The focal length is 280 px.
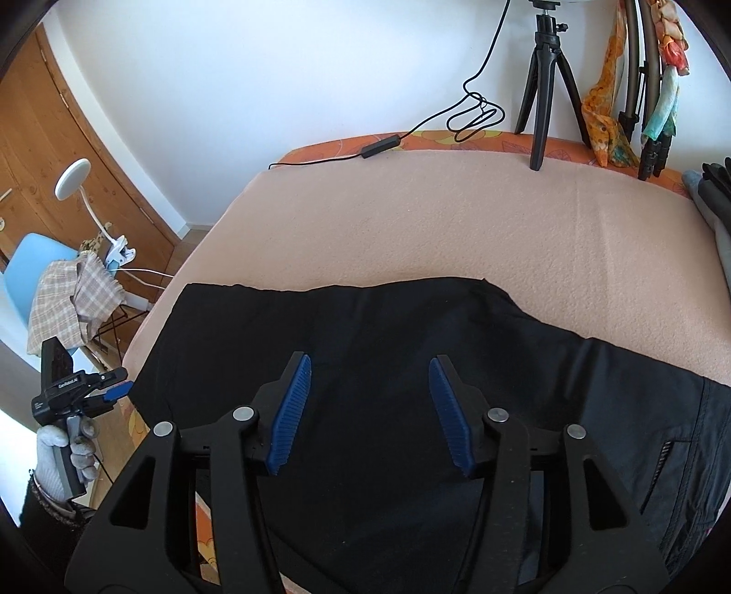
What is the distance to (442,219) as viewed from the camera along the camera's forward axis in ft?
0.921

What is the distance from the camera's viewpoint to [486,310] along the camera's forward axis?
186 mm

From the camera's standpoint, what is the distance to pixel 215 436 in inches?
2.49

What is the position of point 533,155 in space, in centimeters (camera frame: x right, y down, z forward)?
(20.6, -16.5, 27.5)

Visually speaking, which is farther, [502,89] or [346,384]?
[502,89]

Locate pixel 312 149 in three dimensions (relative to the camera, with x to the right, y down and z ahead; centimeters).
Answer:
(-11.6, -30.0, 54.7)

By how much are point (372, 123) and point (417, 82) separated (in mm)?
131

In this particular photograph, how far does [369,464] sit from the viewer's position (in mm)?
158

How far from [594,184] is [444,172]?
19.8cm

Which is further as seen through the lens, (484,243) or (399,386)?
(484,243)

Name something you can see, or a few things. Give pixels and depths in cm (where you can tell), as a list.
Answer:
- pants (366, 329): 22.0 cm
- black cable (384, 146)

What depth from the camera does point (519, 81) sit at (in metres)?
0.274

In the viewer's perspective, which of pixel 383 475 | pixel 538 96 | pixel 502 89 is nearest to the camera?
pixel 383 475

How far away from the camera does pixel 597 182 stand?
0.777 feet

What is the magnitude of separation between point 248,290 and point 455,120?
0.395 meters

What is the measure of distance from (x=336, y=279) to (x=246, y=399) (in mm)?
144

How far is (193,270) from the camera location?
420mm

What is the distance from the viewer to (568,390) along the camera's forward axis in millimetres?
136
